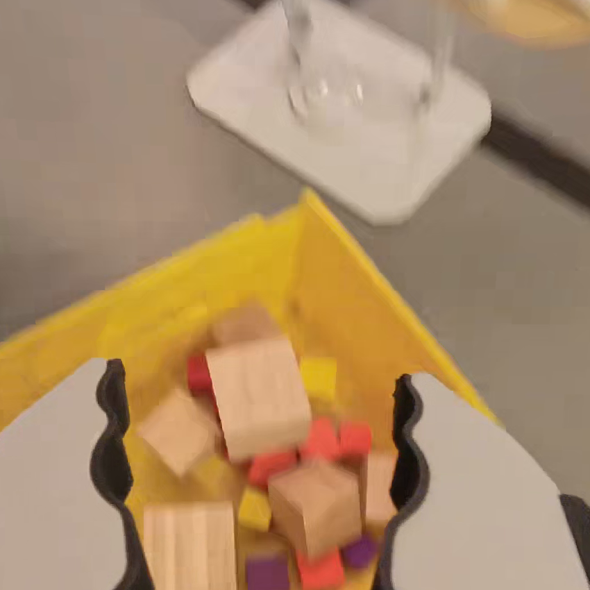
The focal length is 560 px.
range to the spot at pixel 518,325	429 millimetres.
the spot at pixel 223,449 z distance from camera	362 millimetres.
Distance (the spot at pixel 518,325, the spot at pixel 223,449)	236 millimetres.
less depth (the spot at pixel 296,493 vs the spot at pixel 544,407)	The spot at pixel 296,493.
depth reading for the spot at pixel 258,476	326 millimetres.
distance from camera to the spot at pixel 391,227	469 millimetres.
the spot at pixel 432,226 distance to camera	472 millimetres.
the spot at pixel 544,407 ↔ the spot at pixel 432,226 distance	164 millimetres.
